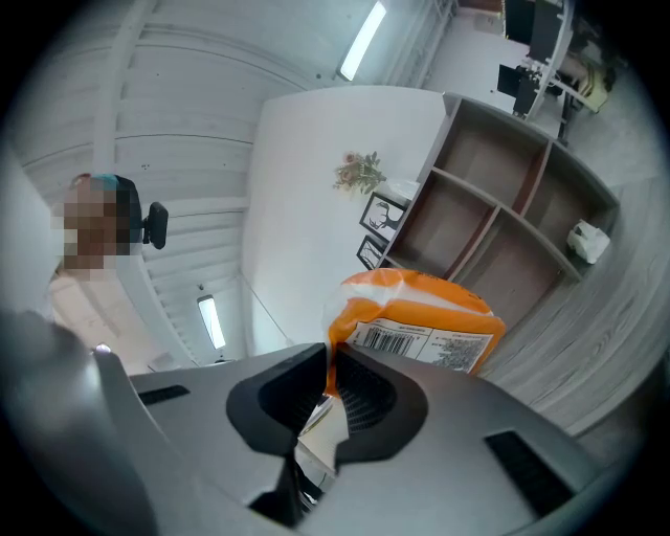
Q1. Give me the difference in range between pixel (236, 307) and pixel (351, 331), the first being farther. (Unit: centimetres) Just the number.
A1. 256

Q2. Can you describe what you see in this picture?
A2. My black-tipped gripper is holding an orange and white plastic package with a printed label, in a white-walled room with a grey shelving unit, flowers, framed pictures and a person off to the left.

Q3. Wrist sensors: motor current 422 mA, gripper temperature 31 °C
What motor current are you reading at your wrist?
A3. 422 mA

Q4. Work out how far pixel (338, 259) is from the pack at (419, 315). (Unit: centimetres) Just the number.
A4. 78

